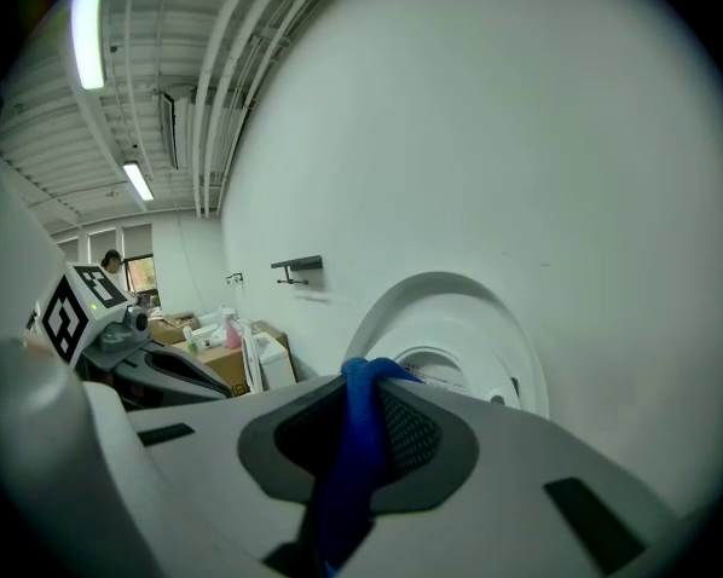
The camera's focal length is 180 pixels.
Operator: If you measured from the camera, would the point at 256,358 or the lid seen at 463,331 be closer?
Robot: the lid seen at 463,331
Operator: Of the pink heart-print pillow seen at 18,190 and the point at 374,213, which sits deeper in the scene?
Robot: pink heart-print pillow not visible
